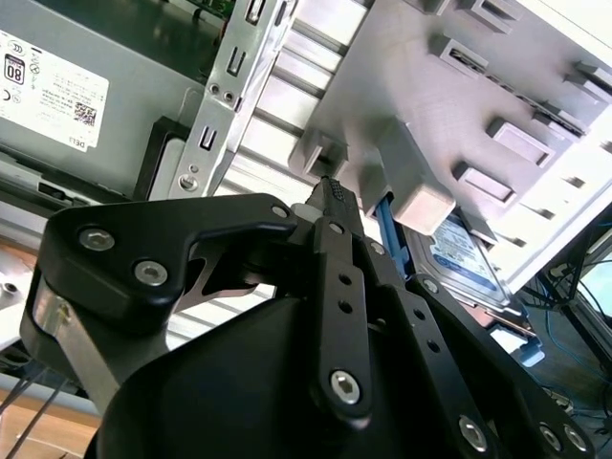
Q: closer to camera: the spot at pixel (592, 121) or the spot at pixel (581, 408)?
(A) the spot at pixel (581, 408) (B) the spot at pixel (592, 121)
A: B
Q: closer one? the spot at pixel (315, 408) / the spot at pixel (31, 103)
(A) the spot at pixel (315, 408) (B) the spot at pixel (31, 103)
A: A
Q: How distant is the spot at pixel (37, 392) from the spot at pixel (99, 133)?
(A) 563 millimetres (B) 347 millimetres (C) 912 millimetres
A: C
Q: What's the camera's distance to the spot at pixel (538, 62)?
(A) 303 millimetres (B) 540 millimetres
A: A
Q: Based on this photo, what's the distance between the spot at pixel (538, 62) and the spot at pixel (592, 121)?
(A) 78 millimetres (B) 38 millimetres
A: A
Q: Under 500 millimetres from the camera, the spot at pixel (37, 392)?
(A) Yes (B) No
A: B
